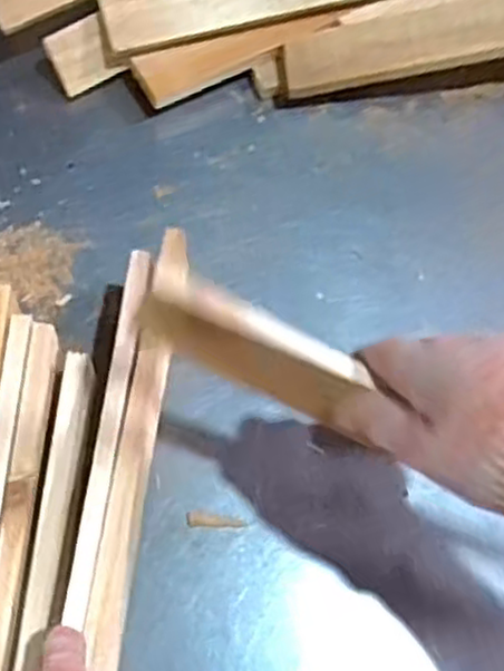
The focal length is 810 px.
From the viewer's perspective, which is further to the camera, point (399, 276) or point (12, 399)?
point (399, 276)

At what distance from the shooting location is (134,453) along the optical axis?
0.504 meters

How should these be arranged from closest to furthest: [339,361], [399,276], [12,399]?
[339,361] → [12,399] → [399,276]

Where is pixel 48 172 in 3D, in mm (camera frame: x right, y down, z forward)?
(-169, -135, 676)

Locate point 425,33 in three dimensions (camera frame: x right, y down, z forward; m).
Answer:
(0.141, -0.247, 0.717)

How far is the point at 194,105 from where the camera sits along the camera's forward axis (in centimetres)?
72.0

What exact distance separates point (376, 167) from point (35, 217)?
0.287 m

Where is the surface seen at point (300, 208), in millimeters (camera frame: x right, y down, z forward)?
(38, -102, 687)

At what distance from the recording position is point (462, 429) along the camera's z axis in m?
0.385

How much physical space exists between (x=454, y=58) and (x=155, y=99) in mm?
256

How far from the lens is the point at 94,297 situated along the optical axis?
628 millimetres

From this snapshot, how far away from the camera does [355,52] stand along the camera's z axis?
0.714 m

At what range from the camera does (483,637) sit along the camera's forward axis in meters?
0.552

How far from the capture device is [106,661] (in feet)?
1.493

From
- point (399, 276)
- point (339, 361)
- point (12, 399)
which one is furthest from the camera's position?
point (399, 276)

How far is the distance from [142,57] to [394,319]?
29.9 cm

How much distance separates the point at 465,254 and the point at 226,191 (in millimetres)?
202

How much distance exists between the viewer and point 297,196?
0.691 m

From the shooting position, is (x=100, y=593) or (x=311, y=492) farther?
(x=311, y=492)

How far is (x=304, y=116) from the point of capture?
722 mm

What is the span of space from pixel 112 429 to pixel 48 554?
92 mm

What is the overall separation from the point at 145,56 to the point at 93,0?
63 millimetres

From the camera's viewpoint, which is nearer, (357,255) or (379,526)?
(379,526)
